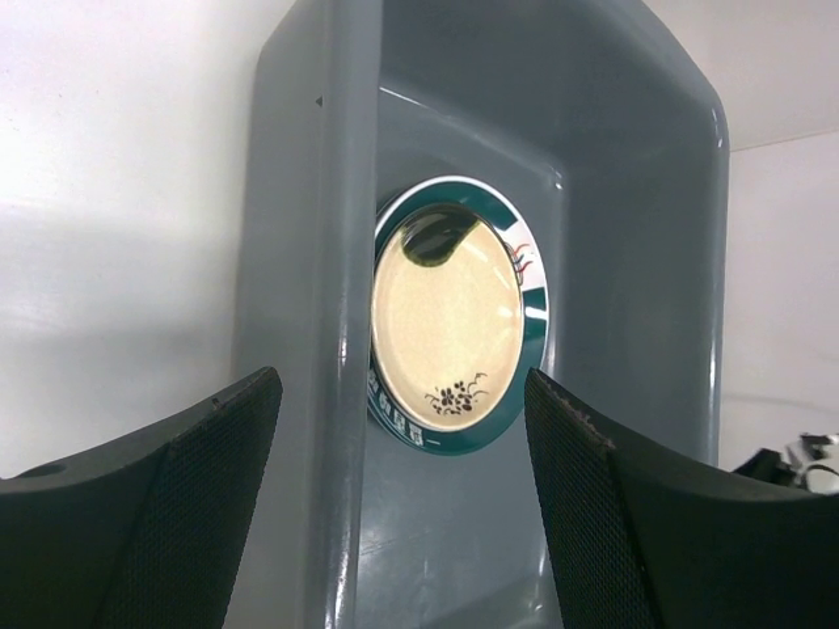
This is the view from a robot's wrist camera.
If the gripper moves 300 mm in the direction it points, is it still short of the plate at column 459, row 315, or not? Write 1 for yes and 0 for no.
0
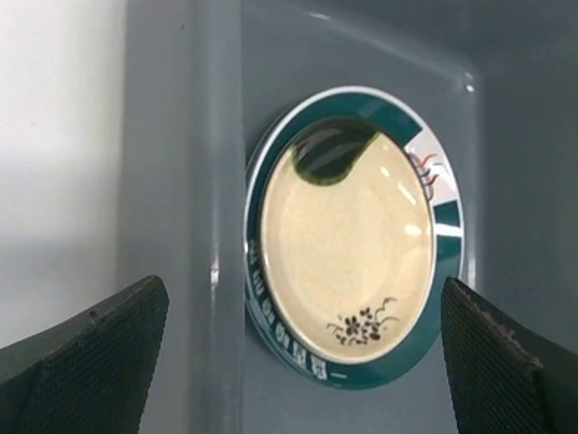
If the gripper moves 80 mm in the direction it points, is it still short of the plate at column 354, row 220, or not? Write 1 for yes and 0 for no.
1
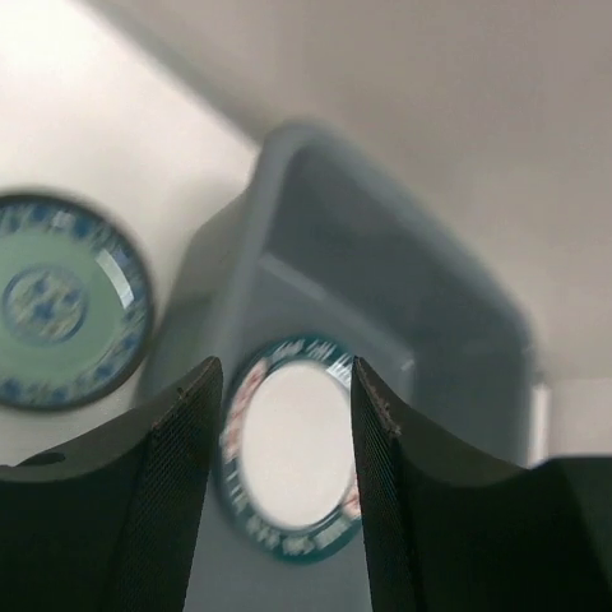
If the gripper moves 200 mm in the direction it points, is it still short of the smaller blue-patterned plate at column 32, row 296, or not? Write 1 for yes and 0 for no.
0
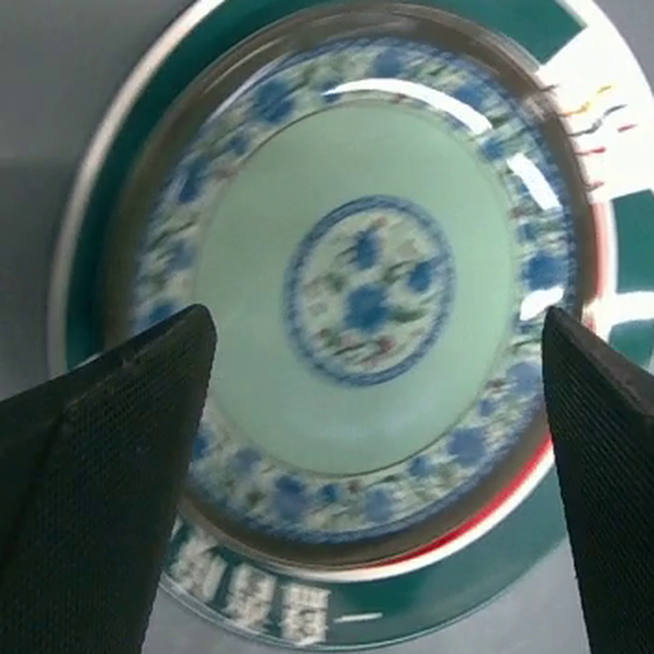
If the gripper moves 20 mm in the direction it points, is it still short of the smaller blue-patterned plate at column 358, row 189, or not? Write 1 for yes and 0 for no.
1
